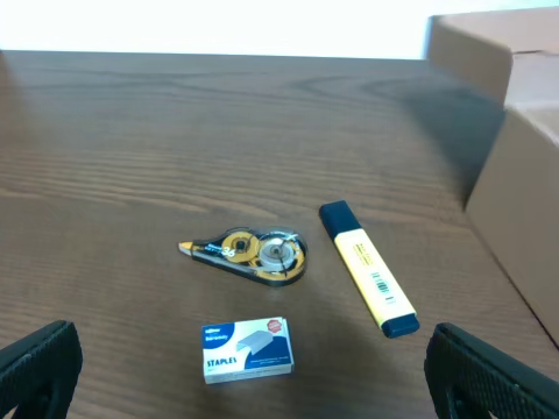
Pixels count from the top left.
(1) How far is the spot at (262, 319) from me, looking through this camera? Use a full sentence.
Solution: As far as I can tell, the spot at (262, 319) is 25.4 centimeters from the camera.
(2) quick check: the spot at (129, 199) or the spot at (280, 342) closer to cam? Use a full sentence.
Solution: Comparing the spot at (129, 199) with the spot at (280, 342), the nearer to the camera is the spot at (280, 342).
(3) Please identify which of the spot at (487, 338) and the spot at (236, 130) is nearest the camera. Use a full sentence.
Solution: When the spot at (487, 338) and the spot at (236, 130) are compared by distance to the camera, the closer is the spot at (487, 338).
(4) Camera-to-spot at (298, 215) range? Use a full sentence.
Solution: The distance from the camera to the spot at (298, 215) comes out to 32.6 centimeters.
(5) What depth does the camera see the spot at (34, 309) at? Use a full sentence.
Solution: The estimated depth of the spot at (34, 309) from the camera is 25.2 centimeters.
(6) So how far is the spot at (262, 319) from the spot at (129, 199)? Use a full sentence.
Solution: The actual distance between the spot at (262, 319) and the spot at (129, 199) is close to 17.1 centimeters.
